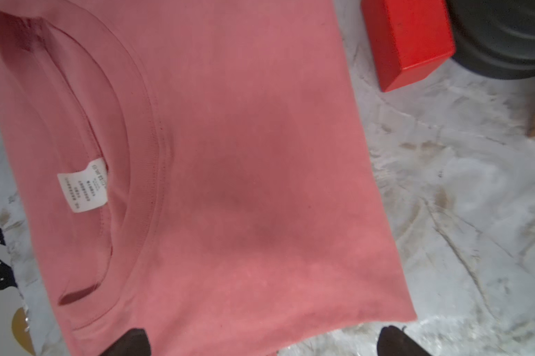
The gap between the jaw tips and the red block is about 15.8 centimetres.
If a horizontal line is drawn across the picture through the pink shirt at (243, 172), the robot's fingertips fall below it.
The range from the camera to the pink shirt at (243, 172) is 14.6 centimetres.
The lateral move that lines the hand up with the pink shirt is 1.4 centimetres to the left.
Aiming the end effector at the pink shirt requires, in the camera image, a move up.
